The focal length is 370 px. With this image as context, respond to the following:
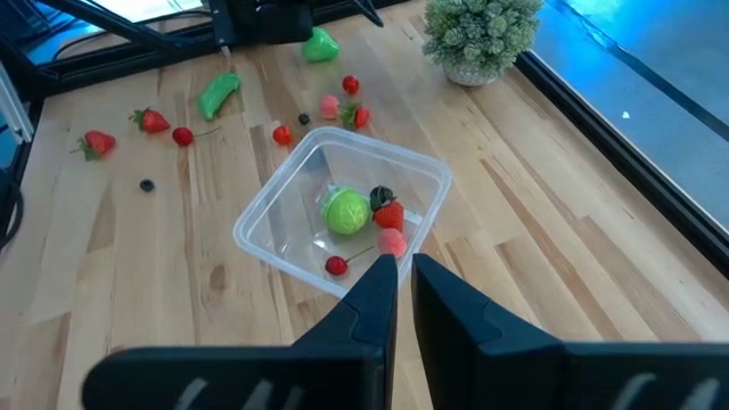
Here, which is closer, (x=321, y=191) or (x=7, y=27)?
(x=321, y=191)

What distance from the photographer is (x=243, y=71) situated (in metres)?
0.620

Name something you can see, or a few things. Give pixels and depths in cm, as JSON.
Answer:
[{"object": "green ball", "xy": [344, 213], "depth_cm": 38.8}]

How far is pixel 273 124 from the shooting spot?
536 millimetres

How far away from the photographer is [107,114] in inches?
22.98

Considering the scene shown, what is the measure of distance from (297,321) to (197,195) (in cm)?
22.3

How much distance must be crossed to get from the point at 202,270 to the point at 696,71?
92.21 inches

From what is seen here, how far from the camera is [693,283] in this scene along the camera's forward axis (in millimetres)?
352

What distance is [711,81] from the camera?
1.717 m

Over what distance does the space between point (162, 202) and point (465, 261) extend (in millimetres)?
379

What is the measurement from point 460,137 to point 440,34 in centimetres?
13.5

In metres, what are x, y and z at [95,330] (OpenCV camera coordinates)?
(-0.281, 0.128, 0.375)

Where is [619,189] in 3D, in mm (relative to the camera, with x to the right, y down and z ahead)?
(288, -19, 421)

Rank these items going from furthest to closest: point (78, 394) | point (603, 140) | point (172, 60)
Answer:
point (172, 60) > point (603, 140) > point (78, 394)

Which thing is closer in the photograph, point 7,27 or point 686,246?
point 686,246

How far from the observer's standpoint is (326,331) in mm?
62

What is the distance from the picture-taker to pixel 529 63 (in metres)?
0.548

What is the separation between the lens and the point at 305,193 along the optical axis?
46.2 centimetres
